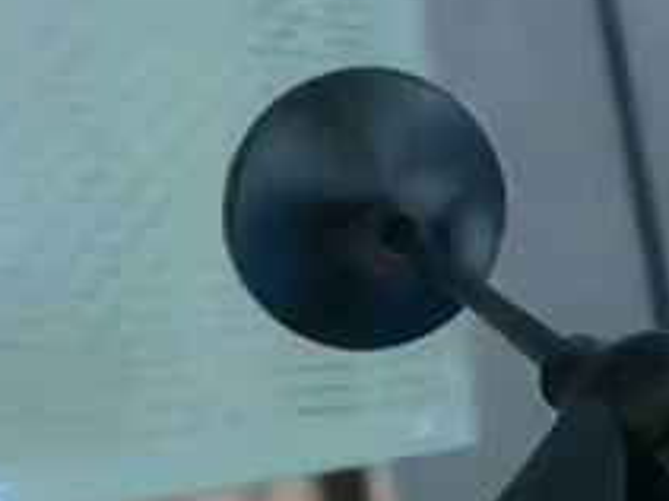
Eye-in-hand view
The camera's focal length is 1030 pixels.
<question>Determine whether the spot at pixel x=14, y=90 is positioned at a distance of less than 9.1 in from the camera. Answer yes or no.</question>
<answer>no</answer>
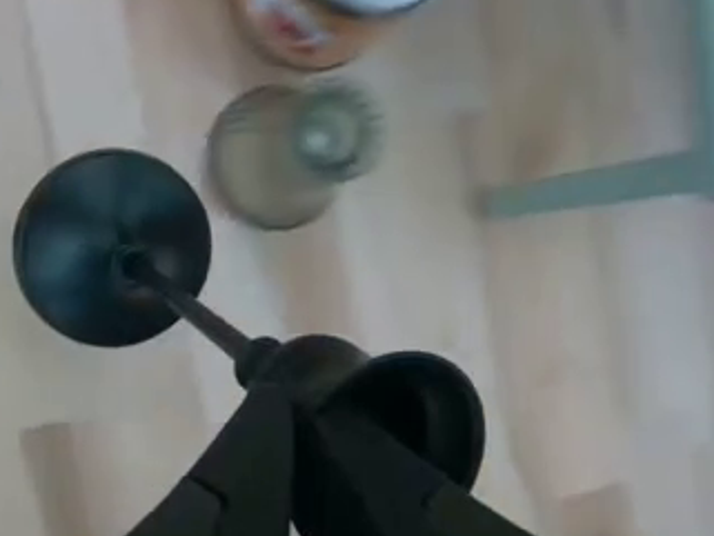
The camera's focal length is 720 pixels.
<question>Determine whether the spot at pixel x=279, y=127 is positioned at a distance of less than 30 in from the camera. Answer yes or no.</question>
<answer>yes</answer>
